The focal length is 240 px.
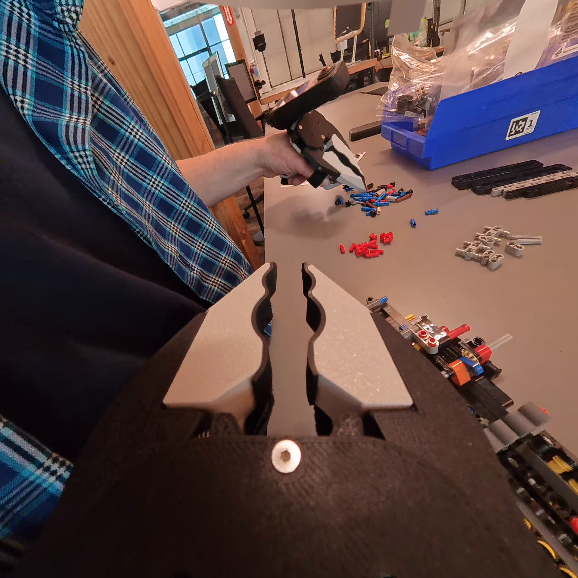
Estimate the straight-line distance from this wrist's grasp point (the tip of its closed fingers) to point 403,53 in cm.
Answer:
57.3

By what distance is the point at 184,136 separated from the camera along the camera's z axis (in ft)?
1.837

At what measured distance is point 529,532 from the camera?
43 millimetres

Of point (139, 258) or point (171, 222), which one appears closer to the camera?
point (139, 258)

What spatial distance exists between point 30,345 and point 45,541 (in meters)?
0.123

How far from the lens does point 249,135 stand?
3.349ft

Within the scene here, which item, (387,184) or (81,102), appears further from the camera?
(387,184)

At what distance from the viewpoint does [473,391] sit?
0.157 meters

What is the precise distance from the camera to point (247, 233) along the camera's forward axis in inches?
32.67

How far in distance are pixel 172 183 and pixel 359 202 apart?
0.956 feet

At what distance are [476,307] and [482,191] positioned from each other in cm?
21.1

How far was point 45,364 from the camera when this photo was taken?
0.414ft

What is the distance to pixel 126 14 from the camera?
436mm

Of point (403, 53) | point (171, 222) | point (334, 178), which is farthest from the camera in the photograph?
point (403, 53)

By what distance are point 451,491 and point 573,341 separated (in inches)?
8.35

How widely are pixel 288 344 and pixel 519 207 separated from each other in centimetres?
32.1

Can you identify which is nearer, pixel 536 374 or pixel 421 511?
pixel 421 511

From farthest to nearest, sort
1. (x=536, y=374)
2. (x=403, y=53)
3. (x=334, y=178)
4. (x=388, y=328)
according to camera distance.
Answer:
(x=403, y=53)
(x=334, y=178)
(x=536, y=374)
(x=388, y=328)

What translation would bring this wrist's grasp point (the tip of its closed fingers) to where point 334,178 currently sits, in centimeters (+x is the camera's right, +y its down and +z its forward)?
(7.3, -16.6, 24.3)

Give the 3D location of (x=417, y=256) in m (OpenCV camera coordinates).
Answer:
(0.146, -0.038, 0.277)

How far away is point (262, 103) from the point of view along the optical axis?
1842 mm

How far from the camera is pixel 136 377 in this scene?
6.9 cm

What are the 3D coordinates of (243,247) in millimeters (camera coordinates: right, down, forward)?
(-142, -129, 763)

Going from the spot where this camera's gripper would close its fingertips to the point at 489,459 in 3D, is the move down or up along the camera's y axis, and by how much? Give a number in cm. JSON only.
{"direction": "down", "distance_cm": 5.2}

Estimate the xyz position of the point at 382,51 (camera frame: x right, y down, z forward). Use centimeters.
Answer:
(100.8, -255.7, 260.6)

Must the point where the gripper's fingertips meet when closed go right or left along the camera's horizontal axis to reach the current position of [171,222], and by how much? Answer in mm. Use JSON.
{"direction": "left", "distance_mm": 110}

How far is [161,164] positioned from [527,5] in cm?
46.2
